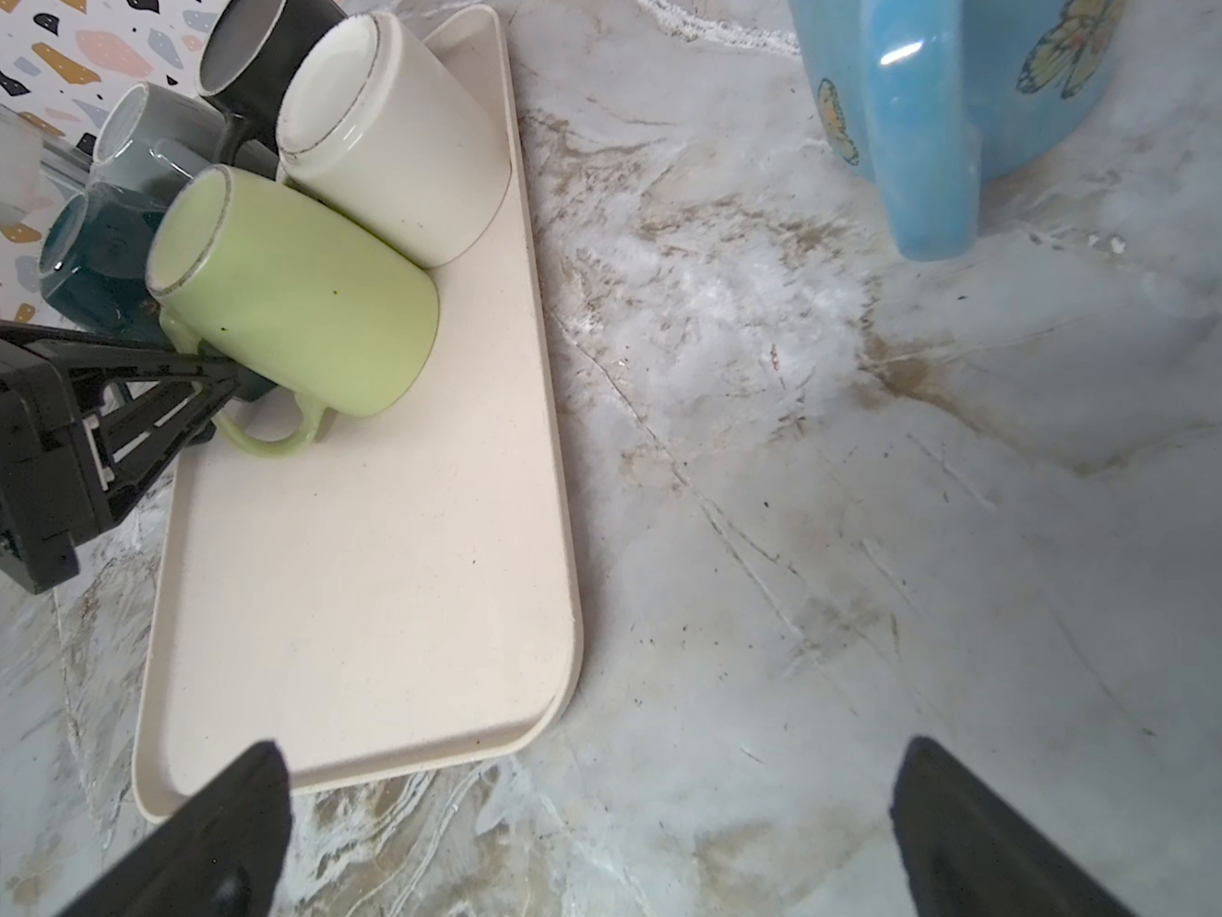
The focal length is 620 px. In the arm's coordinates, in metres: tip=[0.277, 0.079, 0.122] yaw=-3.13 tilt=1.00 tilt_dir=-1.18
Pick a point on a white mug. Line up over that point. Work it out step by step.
White mug: at (395, 148)
Spot straight below the gripper: (785, 753)
Gap right in the picture ≈ -0.123 m
Gap up in the picture ≈ 0.219 m
Picture right, in the arm's axes = (cos(yaw), sin(yaw)) = (cos(-3.13), sin(-3.13)) = (-1.000, -0.012)
Picture up, in the arm's axes = (-sin(yaw), cos(yaw)) = (0.012, -1.000)
Move = gap right × picture right + gap up × picture up = -0.123 × (-1.000, -0.012) + 0.219 × (0.012, -1.000) = (0.126, -0.218) m
Target = tip + move = (0.277, 0.079) + (0.126, -0.218) = (0.403, -0.139) m
Distance to move = √(0.126² + (-0.218)²) = 0.252 m
Already lined up (within 0.02 m)? 0.252 ≥ 0.02, so no
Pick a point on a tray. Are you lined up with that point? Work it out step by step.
Tray: at (370, 613)
Spot straight below the gripper: (785, 753)
Gap right in the picture ≈ -0.178 m
Gap up in the picture ≈ 0.048 m
Picture right, in the arm's axes = (cos(yaw), sin(yaw)) = (cos(-3.13), sin(-3.13)) = (-1.000, -0.012)
Picture up, in the arm's axes = (-sin(yaw), cos(yaw)) = (0.012, -1.000)
Move = gap right × picture right + gap up × picture up = -0.178 × (-1.000, -0.012) + 0.048 × (0.012, -1.000) = (0.179, -0.046) m
Target = tip + move = (0.277, 0.079) + (0.179, -0.046) = (0.456, 0.033) m
Distance to move = √(0.179² + (-0.046)²) = 0.185 m
Lined up (within 0.02 m)? 0.185 ≥ 0.02, so no
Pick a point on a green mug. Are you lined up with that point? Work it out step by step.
Green mug: at (271, 279)
Spot straight below the gripper: (785, 753)
Gap right in the picture ≈ -0.169 m
Gap up in the picture ≈ 0.162 m
Picture right, in the arm's axes = (cos(yaw), sin(yaw)) = (cos(-3.13), sin(-3.13)) = (-1.000, -0.012)
Picture up, in the arm's axes = (-sin(yaw), cos(yaw)) = (0.012, -1.000)
Move = gap right × picture right + gap up × picture up = -0.169 × (-1.000, -0.012) + 0.162 × (0.012, -1.000) = (0.171, -0.160) m
Target = tip + move = (0.277, 0.079) + (0.171, -0.160) = (0.448, -0.081) m
Distance to move = √(0.171² + (-0.160)²) = 0.234 m
Lined up (within 0.02 m)? 0.234 ≥ 0.02, so no
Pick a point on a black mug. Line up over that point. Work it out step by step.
Black mug: at (278, 17)
Spot straight below the gripper: (785, 753)
Gap right in the picture ≈ -0.175 m
Gap up in the picture ≈ 0.290 m
Picture right, in the arm's axes = (cos(yaw), sin(yaw)) = (cos(-3.13), sin(-3.13)) = (-1.000, -0.012)
Picture up, in the arm's axes = (-sin(yaw), cos(yaw)) = (0.012, -1.000)
Move = gap right × picture right + gap up × picture up = -0.175 × (-1.000, -0.012) + 0.290 × (0.012, -1.000) = (0.178, -0.288) m
Target = tip + move = (0.277, 0.079) + (0.178, -0.288) = (0.455, -0.209) m
Distance to move = √(0.178² + (-0.288)²) = 0.339 m
Already lined up (within 0.02 m)? 0.339 ≥ 0.02, so no
